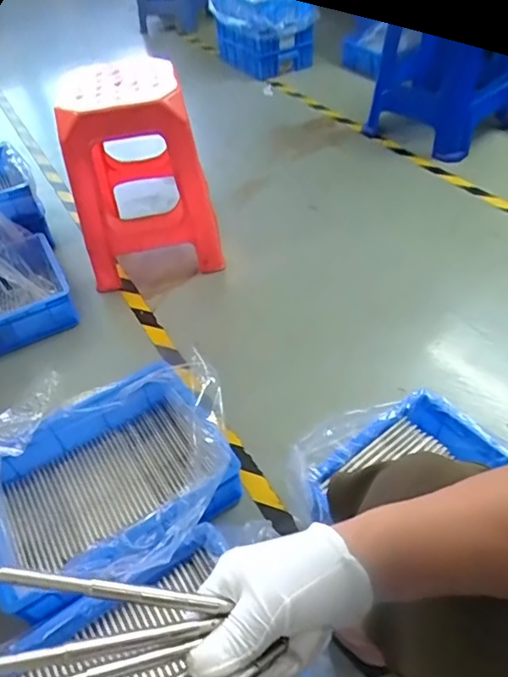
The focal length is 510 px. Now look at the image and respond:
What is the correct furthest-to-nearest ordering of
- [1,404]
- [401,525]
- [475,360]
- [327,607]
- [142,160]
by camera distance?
1. [142,160]
2. [1,404]
3. [475,360]
4. [401,525]
5. [327,607]

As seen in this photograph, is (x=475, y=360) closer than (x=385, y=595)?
No

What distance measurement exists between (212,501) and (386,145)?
5.387 ft

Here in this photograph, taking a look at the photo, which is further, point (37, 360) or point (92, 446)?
point (37, 360)

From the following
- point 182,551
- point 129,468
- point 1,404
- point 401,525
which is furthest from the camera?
point 1,404

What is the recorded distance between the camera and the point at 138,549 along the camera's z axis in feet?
2.523

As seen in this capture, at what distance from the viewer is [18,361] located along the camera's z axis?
4.233 ft

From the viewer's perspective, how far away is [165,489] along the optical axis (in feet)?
3.081

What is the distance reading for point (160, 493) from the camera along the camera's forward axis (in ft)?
3.070

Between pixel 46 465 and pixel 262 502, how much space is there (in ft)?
1.396

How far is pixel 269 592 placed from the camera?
0.285 meters

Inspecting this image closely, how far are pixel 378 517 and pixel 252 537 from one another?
515 millimetres

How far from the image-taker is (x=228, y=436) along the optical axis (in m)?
0.994

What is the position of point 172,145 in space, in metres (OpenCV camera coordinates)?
(-0.205, -0.485, 1.280)

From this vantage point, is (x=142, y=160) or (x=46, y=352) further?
(x=142, y=160)

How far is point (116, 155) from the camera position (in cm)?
158.4

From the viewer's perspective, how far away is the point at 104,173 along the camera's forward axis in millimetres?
1647

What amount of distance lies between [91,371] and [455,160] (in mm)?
1304

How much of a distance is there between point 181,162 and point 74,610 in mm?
1029

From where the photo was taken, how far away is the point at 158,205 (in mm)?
1887

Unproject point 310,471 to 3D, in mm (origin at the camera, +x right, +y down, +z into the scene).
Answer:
(93, 221, 848)

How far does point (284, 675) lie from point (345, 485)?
0.245 m

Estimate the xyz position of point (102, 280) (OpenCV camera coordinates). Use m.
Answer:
(-0.429, -0.164, 1.442)
